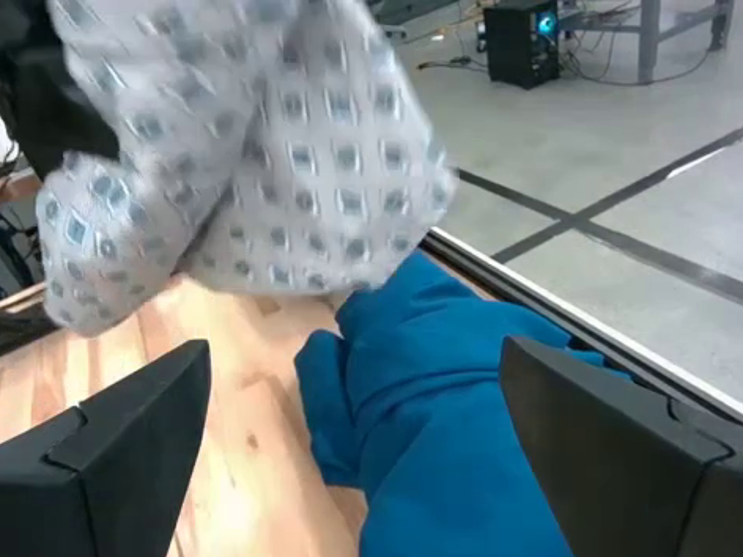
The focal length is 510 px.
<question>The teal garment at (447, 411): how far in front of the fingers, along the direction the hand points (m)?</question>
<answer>approximately 0.183 m</answer>
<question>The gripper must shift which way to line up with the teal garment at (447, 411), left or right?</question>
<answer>right</answer>
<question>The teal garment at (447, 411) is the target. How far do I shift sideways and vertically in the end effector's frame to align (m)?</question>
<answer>0.071 m to the right, 0.137 m down</answer>
